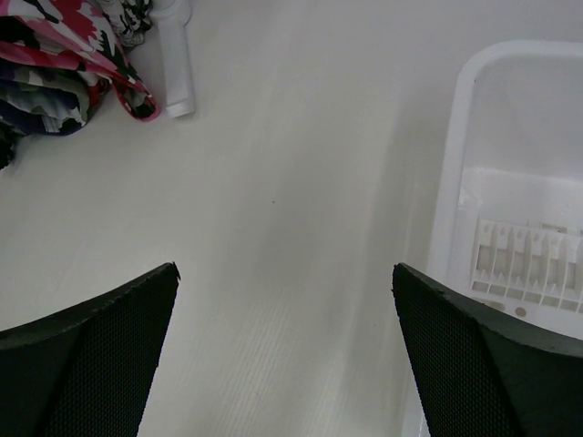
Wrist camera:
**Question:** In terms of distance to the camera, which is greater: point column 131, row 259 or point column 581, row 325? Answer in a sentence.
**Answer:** Between point column 131, row 259 and point column 581, row 325, the object deeper in the scene is point column 131, row 259.

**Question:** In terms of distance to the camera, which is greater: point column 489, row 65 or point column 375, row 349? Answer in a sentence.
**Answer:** Between point column 489, row 65 and point column 375, row 349, the object deeper in the scene is point column 375, row 349.

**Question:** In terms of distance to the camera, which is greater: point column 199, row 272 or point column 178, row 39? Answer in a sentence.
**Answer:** Between point column 199, row 272 and point column 178, row 39, the object deeper in the scene is point column 178, row 39.

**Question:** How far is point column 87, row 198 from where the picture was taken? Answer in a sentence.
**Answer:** From the viewpoint of this photo, point column 87, row 198 is 17.5 in away.

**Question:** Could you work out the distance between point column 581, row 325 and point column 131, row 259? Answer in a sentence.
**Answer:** The segment joining point column 581, row 325 and point column 131, row 259 has a length of 17.8 in.

